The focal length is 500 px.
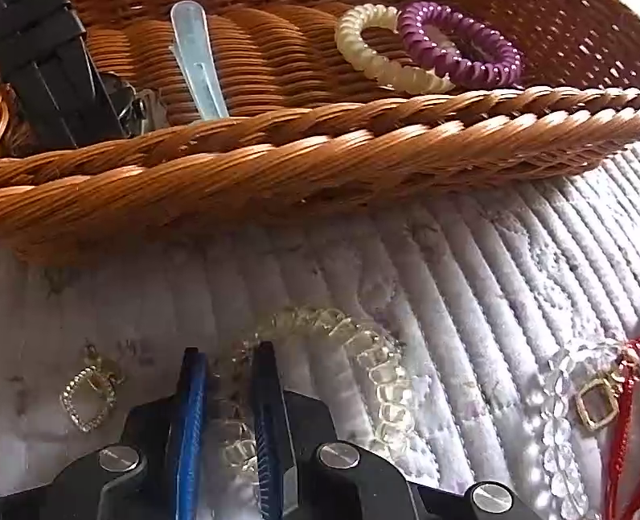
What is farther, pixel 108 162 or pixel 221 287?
pixel 221 287

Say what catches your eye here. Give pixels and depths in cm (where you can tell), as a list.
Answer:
- pale blue hair clip (197, 58): 15.5 cm
- clear spiral hair tie (360, 352)
- small gold earring (88, 394): 11.4 cm
- clear bead bracelet (565, 433)
- black watch (40, 54): 10.0 cm
- gold square ring (593, 405)

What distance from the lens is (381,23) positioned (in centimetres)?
19.7

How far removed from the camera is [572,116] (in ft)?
0.363

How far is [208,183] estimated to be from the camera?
3.28 inches

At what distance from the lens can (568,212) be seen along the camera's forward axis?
18.2 cm

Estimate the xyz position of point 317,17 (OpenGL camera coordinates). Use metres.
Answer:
(0.002, 0.113, -0.213)

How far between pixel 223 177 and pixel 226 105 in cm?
8.5

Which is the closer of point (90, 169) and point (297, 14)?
point (90, 169)

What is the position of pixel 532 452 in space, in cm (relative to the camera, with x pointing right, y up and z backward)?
(6.2, -5.3, -12.4)

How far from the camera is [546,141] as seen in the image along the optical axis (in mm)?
108

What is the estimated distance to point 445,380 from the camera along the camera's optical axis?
0.133 m

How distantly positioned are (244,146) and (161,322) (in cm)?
6.4

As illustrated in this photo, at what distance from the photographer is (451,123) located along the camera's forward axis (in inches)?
3.92

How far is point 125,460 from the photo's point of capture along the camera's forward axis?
2.96 inches

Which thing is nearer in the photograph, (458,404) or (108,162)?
(108,162)

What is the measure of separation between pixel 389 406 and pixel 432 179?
70 millimetres

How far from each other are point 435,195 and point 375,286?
0.046 meters
